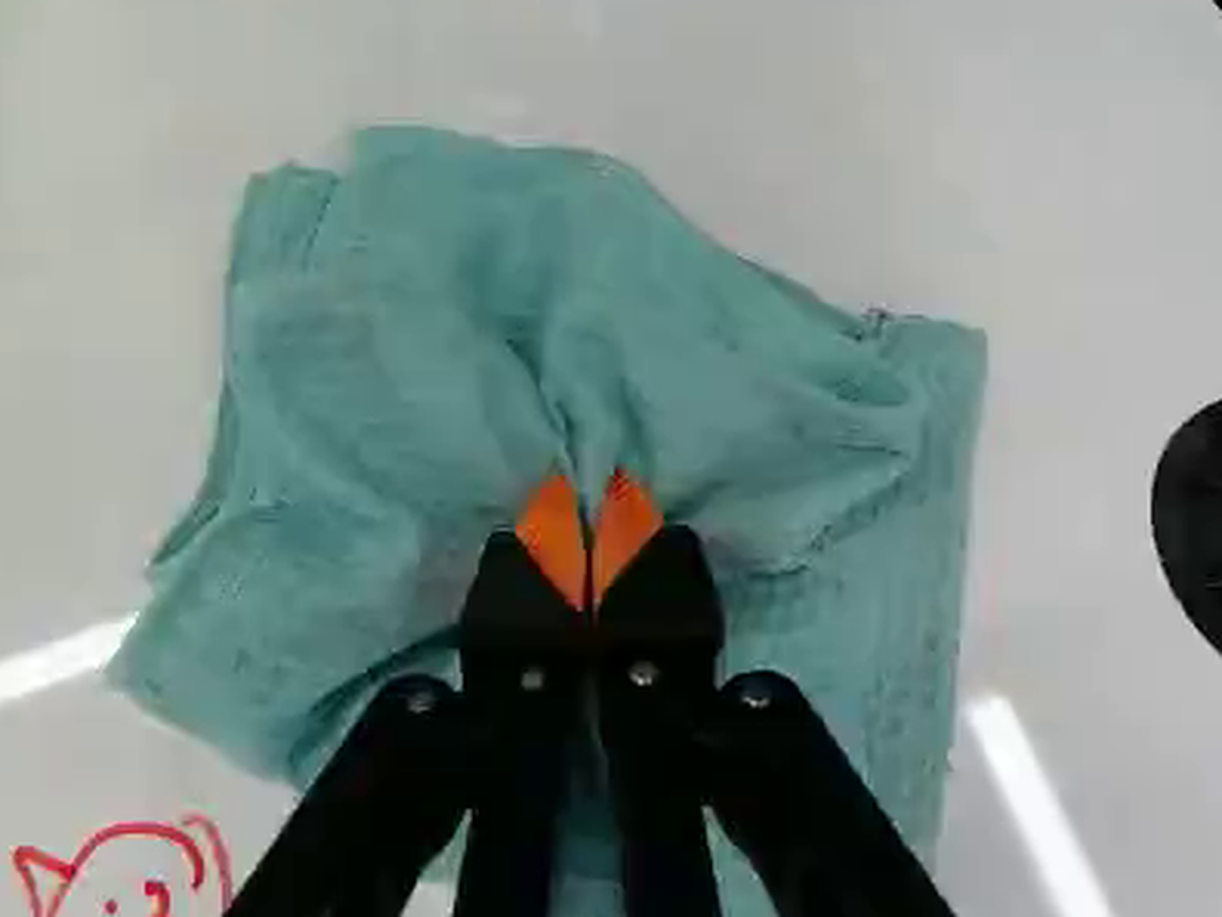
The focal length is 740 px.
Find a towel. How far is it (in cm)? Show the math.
Pixel: (473, 319)
Edges: (213, 437), (964, 526)
Span in pixels = √((964 - 213)² + (526 - 437)²) = 756 px
True span ≈ 19.8 cm
Distance from the camera = focal length · true span / span in pixels = 740 · 19.8 / 756 = 19.4 cm
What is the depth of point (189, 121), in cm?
25.4
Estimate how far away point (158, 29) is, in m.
0.27
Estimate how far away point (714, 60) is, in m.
0.26
